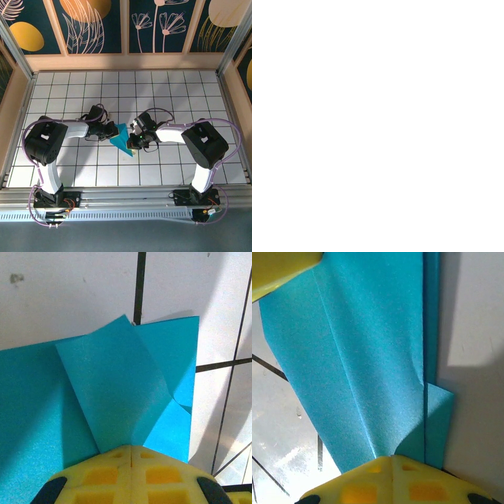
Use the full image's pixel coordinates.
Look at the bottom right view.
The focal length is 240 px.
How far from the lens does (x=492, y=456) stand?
2.60 inches

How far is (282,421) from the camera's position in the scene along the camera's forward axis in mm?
147

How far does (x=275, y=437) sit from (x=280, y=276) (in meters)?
0.119

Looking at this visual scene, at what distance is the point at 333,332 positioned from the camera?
9.1 cm

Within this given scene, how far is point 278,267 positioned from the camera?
0.234 ft

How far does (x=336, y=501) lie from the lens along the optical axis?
62 millimetres

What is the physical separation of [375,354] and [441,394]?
2.5 cm

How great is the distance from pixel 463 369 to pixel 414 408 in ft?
0.067

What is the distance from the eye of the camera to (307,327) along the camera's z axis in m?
0.102

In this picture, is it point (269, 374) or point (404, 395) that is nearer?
point (404, 395)

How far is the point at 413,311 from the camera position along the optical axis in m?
0.066

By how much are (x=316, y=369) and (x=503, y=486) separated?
82 mm

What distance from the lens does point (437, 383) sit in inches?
2.80

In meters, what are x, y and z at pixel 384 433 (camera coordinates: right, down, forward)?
(0.002, 0.021, 0.089)

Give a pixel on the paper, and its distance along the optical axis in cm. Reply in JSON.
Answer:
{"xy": [363, 355], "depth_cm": 8.3}

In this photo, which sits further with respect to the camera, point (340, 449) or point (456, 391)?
point (340, 449)

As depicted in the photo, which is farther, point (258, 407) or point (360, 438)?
point (258, 407)

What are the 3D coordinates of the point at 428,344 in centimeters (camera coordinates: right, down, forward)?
(1.4, -1.0, 6.8)
